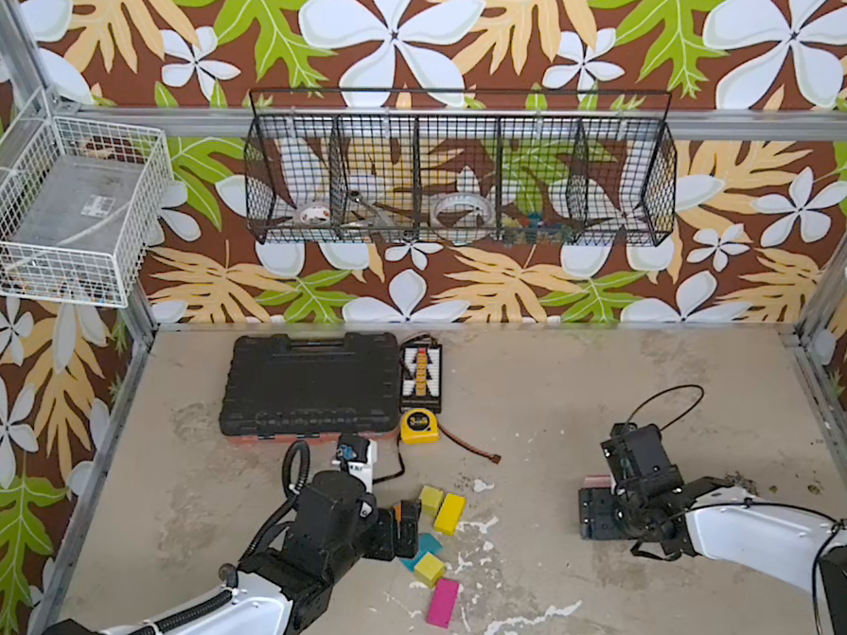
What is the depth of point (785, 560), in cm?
57.2
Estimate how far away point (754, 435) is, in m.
1.087
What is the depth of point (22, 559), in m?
0.909
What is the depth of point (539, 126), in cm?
93.2
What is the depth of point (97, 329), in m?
1.135
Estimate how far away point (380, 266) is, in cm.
116.8
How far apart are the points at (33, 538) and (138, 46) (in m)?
0.660
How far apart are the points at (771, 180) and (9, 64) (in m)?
1.054
